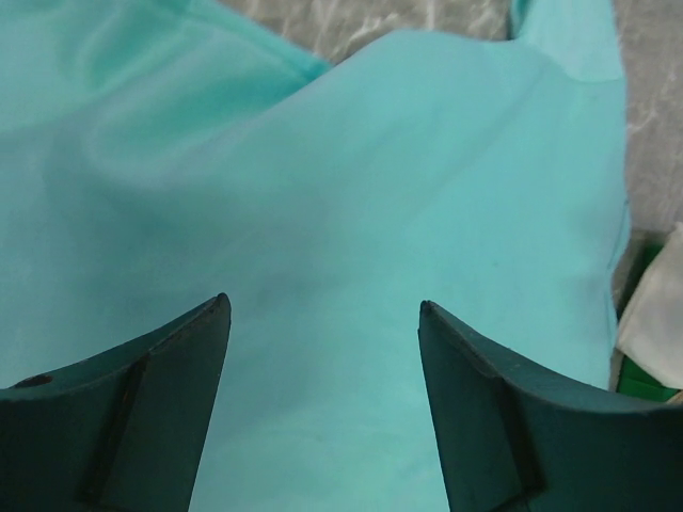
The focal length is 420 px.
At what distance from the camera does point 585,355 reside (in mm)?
465

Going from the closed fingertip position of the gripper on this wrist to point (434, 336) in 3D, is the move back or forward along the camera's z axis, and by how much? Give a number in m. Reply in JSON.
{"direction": "back", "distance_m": 0.023}

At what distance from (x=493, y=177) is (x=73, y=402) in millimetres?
323

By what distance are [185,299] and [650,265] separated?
0.529 m

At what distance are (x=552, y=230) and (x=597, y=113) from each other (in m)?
0.134

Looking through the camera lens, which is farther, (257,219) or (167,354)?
(257,219)

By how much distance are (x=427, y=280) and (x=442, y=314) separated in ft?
0.572

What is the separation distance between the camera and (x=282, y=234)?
9.01 inches

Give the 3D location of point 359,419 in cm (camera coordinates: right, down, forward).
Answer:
(1.3, 10.8, 27.8)

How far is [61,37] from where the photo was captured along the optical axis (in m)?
0.163

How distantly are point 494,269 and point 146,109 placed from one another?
0.278 meters

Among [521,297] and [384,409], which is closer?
[384,409]

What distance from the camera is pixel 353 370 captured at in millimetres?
270

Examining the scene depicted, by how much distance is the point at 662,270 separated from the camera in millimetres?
479

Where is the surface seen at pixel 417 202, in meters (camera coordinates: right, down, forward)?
(0.053, -0.039, 0.285)

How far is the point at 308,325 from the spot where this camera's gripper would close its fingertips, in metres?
0.100

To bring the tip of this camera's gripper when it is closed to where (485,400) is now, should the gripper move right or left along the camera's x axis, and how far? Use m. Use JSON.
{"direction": "right", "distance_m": 0.035}

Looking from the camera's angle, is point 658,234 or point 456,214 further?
point 658,234

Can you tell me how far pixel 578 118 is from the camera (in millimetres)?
394

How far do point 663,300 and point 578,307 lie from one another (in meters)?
0.122

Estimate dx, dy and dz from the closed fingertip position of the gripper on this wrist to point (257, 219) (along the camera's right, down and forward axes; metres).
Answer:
(-0.037, -0.038, 0.070)

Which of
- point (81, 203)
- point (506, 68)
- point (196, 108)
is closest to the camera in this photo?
point (81, 203)

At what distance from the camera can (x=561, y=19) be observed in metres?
0.358

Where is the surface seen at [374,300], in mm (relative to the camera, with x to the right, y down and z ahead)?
(22, 27, 273)

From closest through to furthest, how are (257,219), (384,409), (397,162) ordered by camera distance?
(257,219), (397,162), (384,409)

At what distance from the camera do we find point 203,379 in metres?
0.122

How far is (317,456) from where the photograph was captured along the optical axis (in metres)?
0.262
